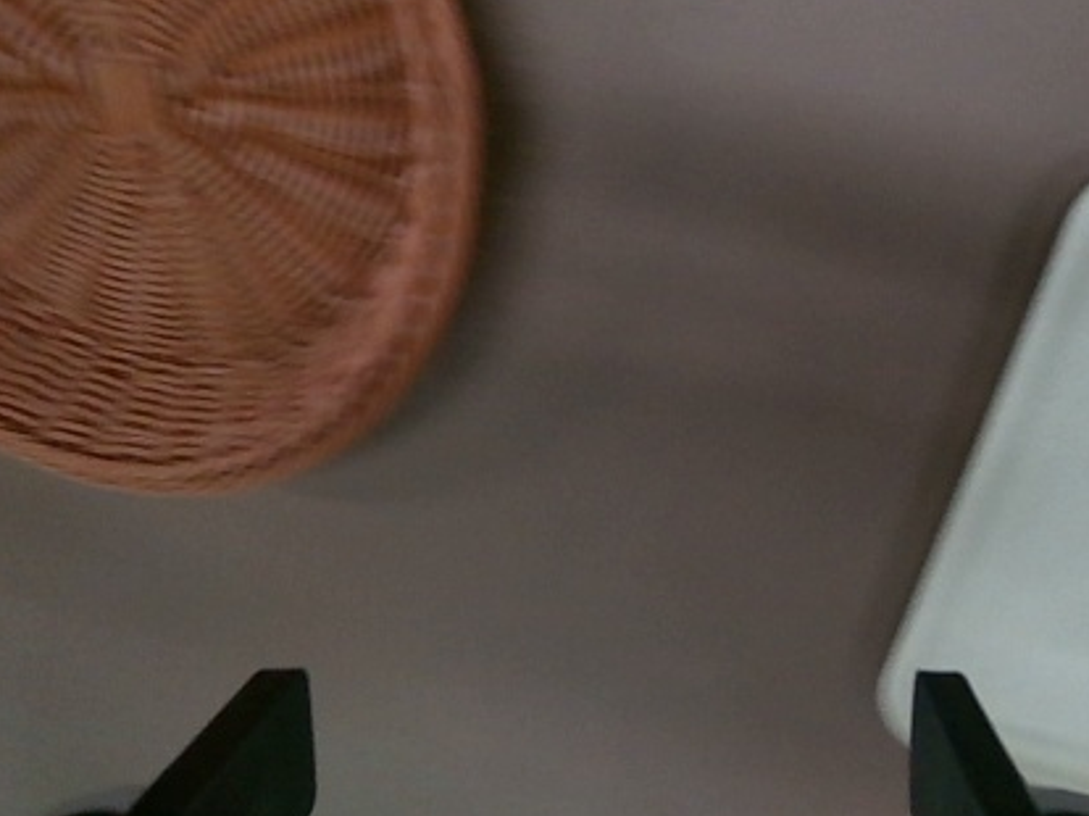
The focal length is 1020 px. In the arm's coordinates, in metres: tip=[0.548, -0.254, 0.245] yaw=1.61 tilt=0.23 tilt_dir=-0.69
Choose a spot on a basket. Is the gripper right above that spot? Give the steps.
Basket: at (167, 90)
Spot straight below the gripper: (757, 287)
Offset right in the image ≈ -0.221 m
Offset up in the image ≈ 0.074 m
Image right, in the arm's axes = (cos(yaw), sin(yaw)) = (cos(1.61), sin(1.61)) = (-0.039, 0.999)
Image up, in the arm's axes = (-sin(yaw), cos(yaw)) = (-0.999, -0.039)
Move = offset right · image right + offset up · image up = -0.221 · (-0.039, 0.999) + 0.074 · (-0.999, -0.039) = (-0.065, -0.224) m
Target = tip + move = (0.548, -0.254) + (-0.065, -0.224) = (0.483, -0.478) m
Distance to move = √((-0.065)² + (-0.224)²) = 0.233 m
Lined up (within 0.02 m)? 0.233 ≥ 0.02, so no
